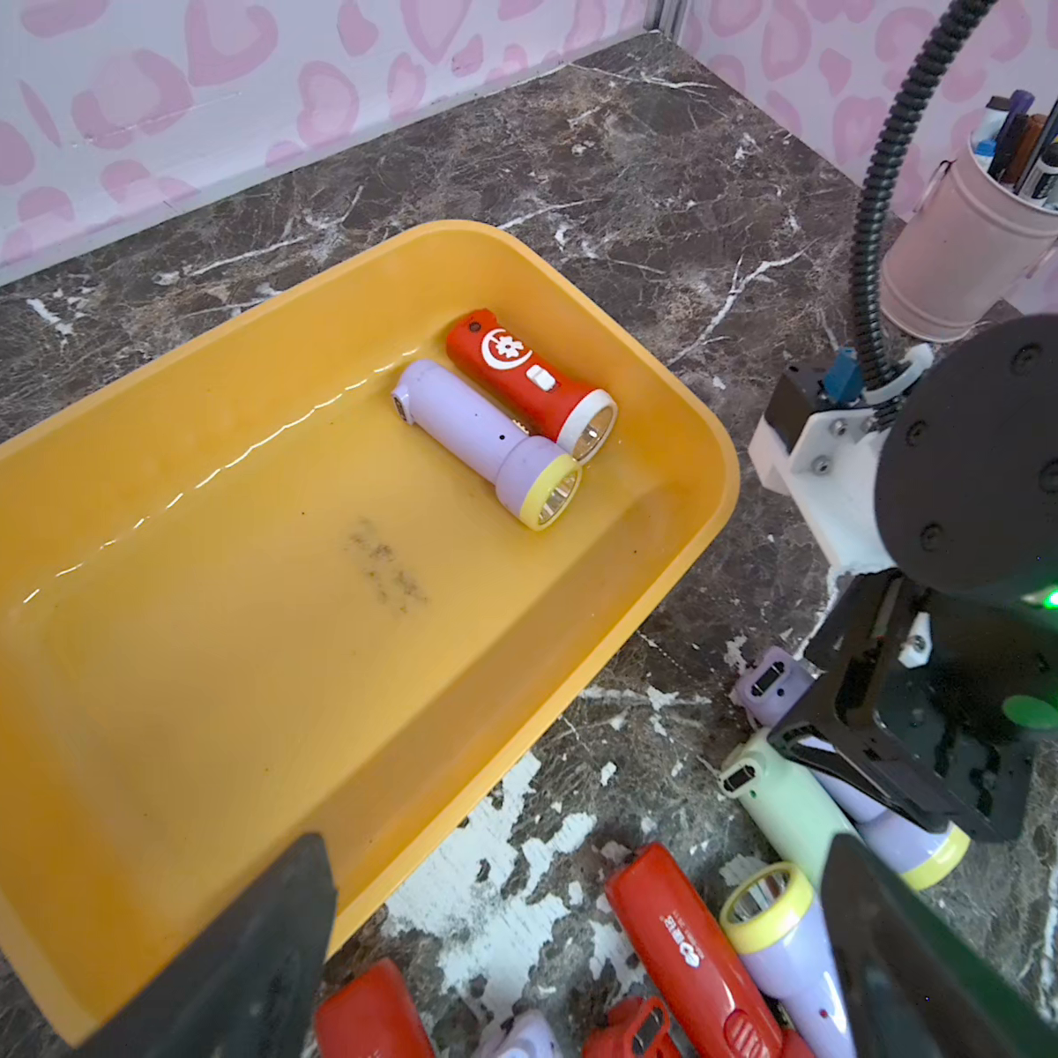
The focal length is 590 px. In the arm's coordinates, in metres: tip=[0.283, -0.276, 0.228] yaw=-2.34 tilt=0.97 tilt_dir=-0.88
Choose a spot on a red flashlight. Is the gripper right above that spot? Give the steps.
Red flashlight: at (691, 960)
Going straight down, the gripper lands at: (505, 866)
Error right in the picture ≈ 0.077 m
Error up in the picture ≈ -0.033 m
Picture right, in the arm's axes = (cos(yaw), sin(yaw)) = (cos(-2.34), sin(-2.34)) = (-0.696, -0.718)
Picture up, in the arm's axes = (-sin(yaw), cos(yaw)) = (0.718, -0.696)
Move = error right * picture right + error up * picture up = 0.077 * (-0.696, -0.718) + (-0.033) * (0.718, -0.696) = (-0.077, -0.032) m
New position = tip + move = (0.283, -0.276) + (-0.077, -0.032) = (0.206, -0.308) m
Distance to move = sqrt((-0.077)^2 + (-0.032)^2) = 0.083 m
Lined up (within 0.02 m)? 0.083 >= 0.02, so no
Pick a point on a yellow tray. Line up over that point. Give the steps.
Yellow tray: at (209, 629)
Going straight down, the gripper lands at: (505, 866)
Error right in the picture ≈ -0.157 m
Error up in the picture ≈ 0.101 m
Picture right, in the arm's axes = (cos(yaw), sin(yaw)) = (cos(-2.34), sin(-2.34)) = (-0.696, -0.718)
Picture up, in the arm's axes = (-sin(yaw), cos(yaw)) = (0.718, -0.696)
Move = error right * picture right + error up * picture up = -0.157 * (-0.696, -0.718) + 0.101 * (0.718, -0.696) = (0.182, 0.042) m
New position = tip + move = (0.283, -0.276) + (0.182, 0.042) = (0.465, -0.234) m
Distance to move = sqrt(0.182^2 + 0.042^2) = 0.187 m
Lined up before moving (within 0.02 m)? 0.187 >= 0.02, so no
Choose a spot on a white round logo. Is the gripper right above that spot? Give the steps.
White round logo: at (502, 350)
Going straight down, the gripper lands at: (505, 866)
Error right in the picture ≈ -0.018 m
Error up in the picture ≈ 0.266 m
Picture right, in the arm's axes = (cos(yaw), sin(yaw)) = (cos(-2.34), sin(-2.34)) = (-0.696, -0.718)
Picture up, in the arm's axes = (-sin(yaw), cos(yaw)) = (0.718, -0.696)
Move = error right * picture right + error up * picture up = -0.018 * (-0.696, -0.718) + 0.266 * (0.718, -0.696) = (0.204, -0.172) m
New position = tip + move = (0.283, -0.276) + (0.204, -0.172) = (0.487, -0.448) m
Distance to move = sqrt(0.204^2 + (-0.172)^2) = 0.267 m
Lined up (within 0.02 m)? 0.267 >= 0.02, so no
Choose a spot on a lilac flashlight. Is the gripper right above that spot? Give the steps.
Lilac flashlight: at (532, 472)
Going straight down, the gripper lands at: (505, 866)
Error right in the picture ≈ 0.002 m
Error up in the picture ≈ 0.176 m
Picture right, in the arm's axes = (cos(yaw), sin(yaw)) = (cos(-2.34), sin(-2.34)) = (-0.696, -0.718)
Picture up, in the arm's axes = (-sin(yaw), cos(yaw)) = (0.718, -0.696)
Move = error right * picture right + error up * picture up = 0.002 * (-0.696, -0.718) + 0.176 * (0.718, -0.696) = (0.125, -0.124) m
New position = tip + move = (0.283, -0.276) + (0.125, -0.124) = (0.408, -0.400) m
Distance to move = sqrt(0.125^2 + (-0.124)^2) = 0.176 m
Lined up (within 0.02 m)? 0.176 >= 0.02, so no
